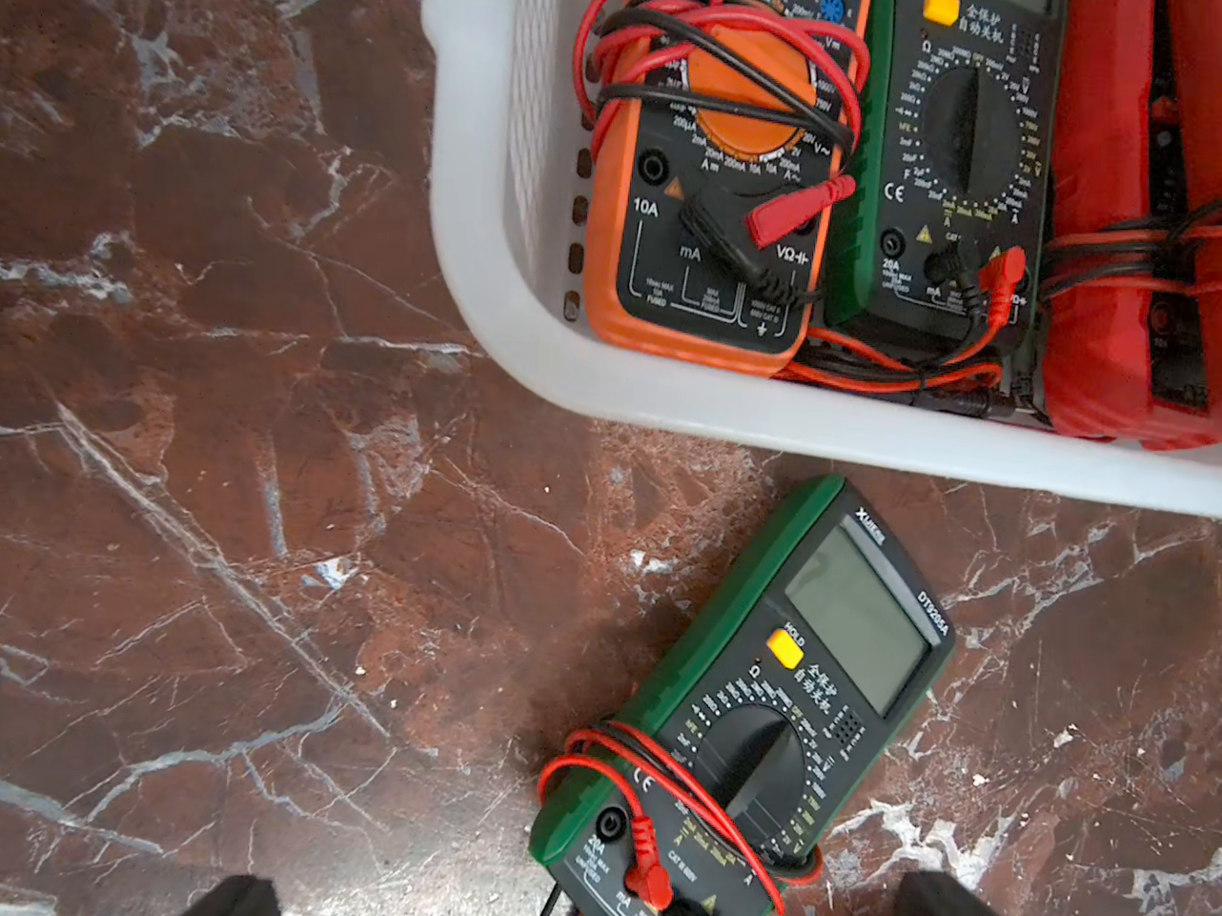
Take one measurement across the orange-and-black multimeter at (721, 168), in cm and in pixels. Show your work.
Real span: about 8.3 cm
Edge pixels: (592, 159), (844, 177)
Apparent span = sqrt((844 - 592)^2 + (177 - 159)^2) = 253 px
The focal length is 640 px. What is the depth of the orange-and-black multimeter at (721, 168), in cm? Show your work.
Depth = focal length * real span / apparent span = 640 * 8.3 / 253 = 21.0 cm
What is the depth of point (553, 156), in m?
0.23
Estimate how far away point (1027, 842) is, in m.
0.30
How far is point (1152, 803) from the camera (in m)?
0.32
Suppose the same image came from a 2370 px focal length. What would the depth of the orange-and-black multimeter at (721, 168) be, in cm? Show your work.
Depth = focal length * real span / apparent span = 2370 * 8.3 / 253 = 77.8 cm
